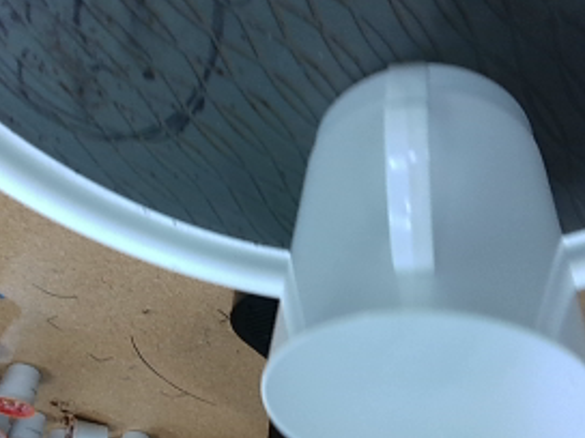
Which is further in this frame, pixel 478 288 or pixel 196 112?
pixel 196 112

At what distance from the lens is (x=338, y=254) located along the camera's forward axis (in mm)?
138

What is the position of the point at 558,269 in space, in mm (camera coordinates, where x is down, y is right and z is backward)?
(11, 57, -142)

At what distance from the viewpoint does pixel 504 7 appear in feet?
0.535

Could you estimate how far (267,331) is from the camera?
22.29 inches

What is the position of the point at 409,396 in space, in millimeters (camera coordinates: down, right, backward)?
(41, 27, -152)

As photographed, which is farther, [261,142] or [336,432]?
[261,142]

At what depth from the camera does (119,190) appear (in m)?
0.223

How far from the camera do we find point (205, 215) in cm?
22.9

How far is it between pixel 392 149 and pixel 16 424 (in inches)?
31.85

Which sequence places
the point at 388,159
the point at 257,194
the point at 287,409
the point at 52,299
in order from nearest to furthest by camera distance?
the point at 388,159 → the point at 287,409 → the point at 257,194 → the point at 52,299

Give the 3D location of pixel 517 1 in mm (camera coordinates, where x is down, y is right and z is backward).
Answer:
(-53, 55, -161)

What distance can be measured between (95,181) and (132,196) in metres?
0.013

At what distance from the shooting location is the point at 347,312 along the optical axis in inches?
4.91

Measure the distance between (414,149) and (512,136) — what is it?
0.060 meters

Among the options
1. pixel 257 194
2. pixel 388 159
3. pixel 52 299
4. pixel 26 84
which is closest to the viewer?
pixel 388 159

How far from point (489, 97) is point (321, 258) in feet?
0.220

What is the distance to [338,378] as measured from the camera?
5.79 inches

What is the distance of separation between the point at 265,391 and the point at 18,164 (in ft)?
0.383

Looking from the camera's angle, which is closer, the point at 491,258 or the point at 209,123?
the point at 491,258

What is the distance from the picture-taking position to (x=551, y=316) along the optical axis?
127 millimetres

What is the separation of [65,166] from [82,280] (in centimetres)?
39.3

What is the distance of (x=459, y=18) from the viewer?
0.166 m
